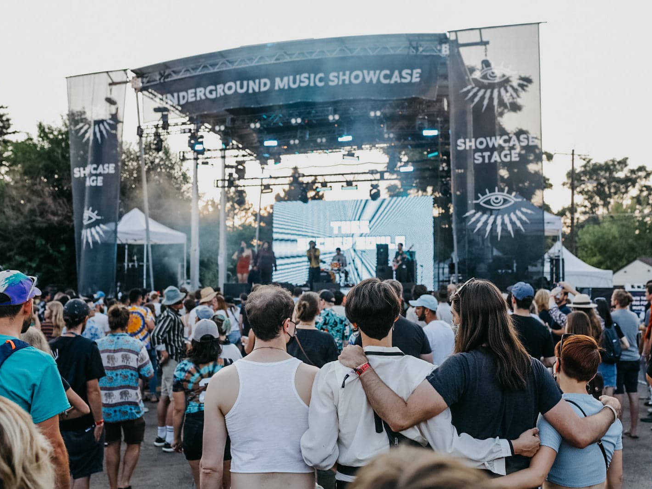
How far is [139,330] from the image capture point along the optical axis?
7060 millimetres

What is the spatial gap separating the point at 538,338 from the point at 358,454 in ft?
9.43

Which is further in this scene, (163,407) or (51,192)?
(51,192)

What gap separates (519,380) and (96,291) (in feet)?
39.7

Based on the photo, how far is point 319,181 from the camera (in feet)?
56.5

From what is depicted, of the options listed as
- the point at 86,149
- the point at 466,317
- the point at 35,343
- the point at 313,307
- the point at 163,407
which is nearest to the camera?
the point at 466,317

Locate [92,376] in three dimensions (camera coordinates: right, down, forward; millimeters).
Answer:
(-1595, 906, 3760)

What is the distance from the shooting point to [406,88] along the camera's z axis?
11.8m

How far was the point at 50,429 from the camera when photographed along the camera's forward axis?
2266mm

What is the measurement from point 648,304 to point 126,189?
22625 mm

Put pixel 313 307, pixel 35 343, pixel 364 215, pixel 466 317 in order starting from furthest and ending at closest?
pixel 364 215 > pixel 313 307 > pixel 35 343 > pixel 466 317

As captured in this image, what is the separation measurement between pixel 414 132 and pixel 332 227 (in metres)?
3.69

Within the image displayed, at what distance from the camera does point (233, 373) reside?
227cm

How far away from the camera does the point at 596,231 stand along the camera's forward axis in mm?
41758

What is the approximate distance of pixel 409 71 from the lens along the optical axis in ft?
38.6

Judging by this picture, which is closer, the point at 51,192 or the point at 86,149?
the point at 86,149

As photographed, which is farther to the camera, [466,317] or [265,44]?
[265,44]

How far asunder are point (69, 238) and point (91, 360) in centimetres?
1873

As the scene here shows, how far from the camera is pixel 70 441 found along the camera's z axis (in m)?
3.75

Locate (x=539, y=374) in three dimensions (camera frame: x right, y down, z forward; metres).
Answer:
(0.80, 0.48, 2.00)

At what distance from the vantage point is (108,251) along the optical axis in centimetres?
1267

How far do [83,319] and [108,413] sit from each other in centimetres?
113

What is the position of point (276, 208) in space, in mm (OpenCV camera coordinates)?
(-1593, -1144, 17412)
